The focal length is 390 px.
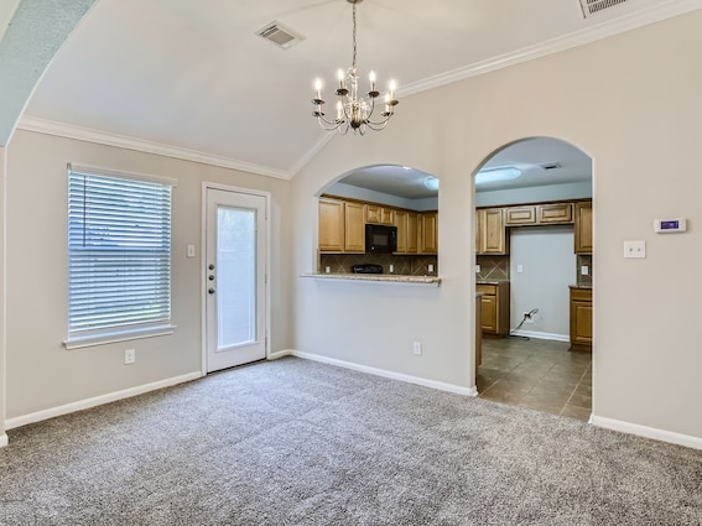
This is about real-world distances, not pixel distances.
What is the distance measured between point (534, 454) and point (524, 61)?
118 inches

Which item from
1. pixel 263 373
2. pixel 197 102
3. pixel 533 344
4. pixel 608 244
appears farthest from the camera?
pixel 533 344

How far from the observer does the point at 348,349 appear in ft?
14.8

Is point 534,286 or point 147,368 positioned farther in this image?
point 534,286

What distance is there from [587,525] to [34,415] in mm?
3795

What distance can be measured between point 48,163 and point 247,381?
8.48 feet

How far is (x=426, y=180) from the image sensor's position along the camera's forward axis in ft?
19.4

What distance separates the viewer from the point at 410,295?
13.0 ft

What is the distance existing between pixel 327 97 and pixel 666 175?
294 centimetres

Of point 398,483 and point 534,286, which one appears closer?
point 398,483

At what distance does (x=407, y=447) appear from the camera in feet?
8.54

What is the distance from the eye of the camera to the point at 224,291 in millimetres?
4387

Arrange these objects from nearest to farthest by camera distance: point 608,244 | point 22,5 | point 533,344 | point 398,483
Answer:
point 22,5 → point 398,483 → point 608,244 → point 533,344

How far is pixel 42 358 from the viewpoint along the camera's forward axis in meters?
3.11

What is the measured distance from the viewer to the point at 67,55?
2751mm

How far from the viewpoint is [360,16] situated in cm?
281

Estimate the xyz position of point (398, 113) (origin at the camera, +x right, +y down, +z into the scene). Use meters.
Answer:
(0.48, -1.53, 3.99)

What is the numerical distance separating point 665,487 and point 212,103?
4.32m

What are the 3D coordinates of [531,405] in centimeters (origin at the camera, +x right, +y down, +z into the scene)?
(157, 123, 340)

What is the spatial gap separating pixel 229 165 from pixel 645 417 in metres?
4.39

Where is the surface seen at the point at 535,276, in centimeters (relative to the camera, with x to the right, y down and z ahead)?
(304, 22, 646)

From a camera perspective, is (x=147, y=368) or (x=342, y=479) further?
(x=147, y=368)

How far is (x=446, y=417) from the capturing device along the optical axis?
121 inches
